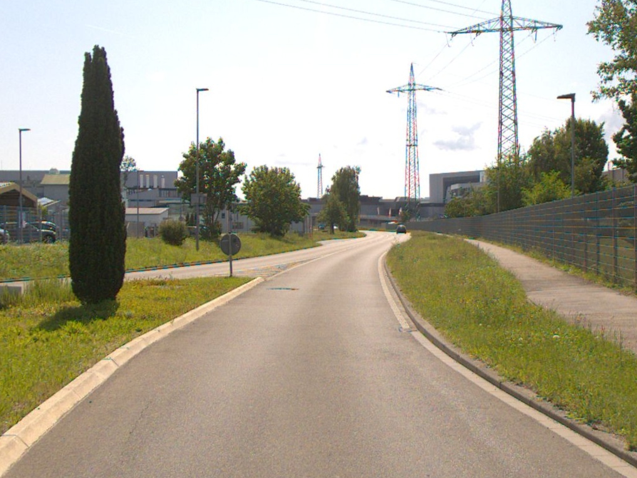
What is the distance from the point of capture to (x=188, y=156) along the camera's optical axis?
6685 centimetres

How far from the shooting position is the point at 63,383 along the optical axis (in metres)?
9.79

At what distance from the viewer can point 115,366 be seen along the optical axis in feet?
36.0

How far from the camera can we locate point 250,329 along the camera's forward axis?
50.3ft

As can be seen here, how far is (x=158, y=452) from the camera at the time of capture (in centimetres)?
706

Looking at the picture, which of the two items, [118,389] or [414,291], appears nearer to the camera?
[118,389]

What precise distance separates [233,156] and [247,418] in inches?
2316

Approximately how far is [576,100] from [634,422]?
24689 mm

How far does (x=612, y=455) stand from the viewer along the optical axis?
6.71 m

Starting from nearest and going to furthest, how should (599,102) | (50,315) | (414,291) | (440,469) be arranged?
(440,469) → (50,315) → (414,291) → (599,102)

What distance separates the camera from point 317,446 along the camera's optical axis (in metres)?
7.22

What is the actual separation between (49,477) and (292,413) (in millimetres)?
2523

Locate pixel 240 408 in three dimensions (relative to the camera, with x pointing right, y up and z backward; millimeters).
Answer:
(-673, -1404, -8835)

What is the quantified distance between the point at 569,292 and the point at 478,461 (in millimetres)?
14787

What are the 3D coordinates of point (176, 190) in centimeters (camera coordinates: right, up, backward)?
(-915, 300, -6598)

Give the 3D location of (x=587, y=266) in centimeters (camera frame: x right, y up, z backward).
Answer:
(715, -70, -2655)

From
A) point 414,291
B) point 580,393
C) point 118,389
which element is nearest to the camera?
point 580,393

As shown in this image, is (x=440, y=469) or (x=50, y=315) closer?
(x=440, y=469)

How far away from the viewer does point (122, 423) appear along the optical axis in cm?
812

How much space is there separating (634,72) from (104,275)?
1533cm

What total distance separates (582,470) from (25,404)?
189 inches

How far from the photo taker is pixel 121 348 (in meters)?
12.7

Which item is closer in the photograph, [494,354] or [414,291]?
[494,354]
